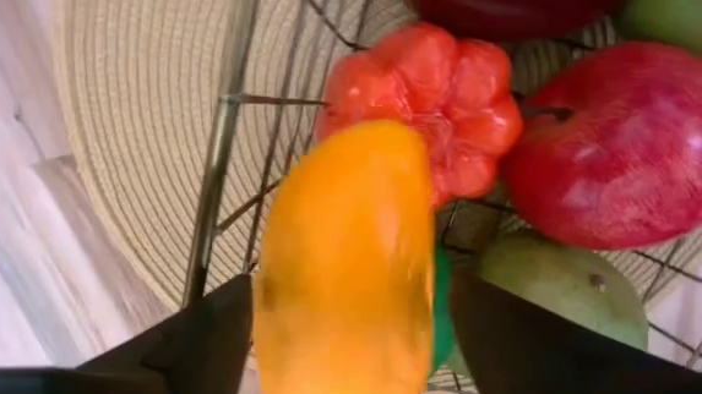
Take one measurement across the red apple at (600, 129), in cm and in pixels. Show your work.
True size ~ 7.8 cm
Opposite edges: (600, 49), (600, 250)
Size in pixels = 250 - 49 = 201 px
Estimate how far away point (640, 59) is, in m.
0.142
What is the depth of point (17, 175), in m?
0.211
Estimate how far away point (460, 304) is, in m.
0.099
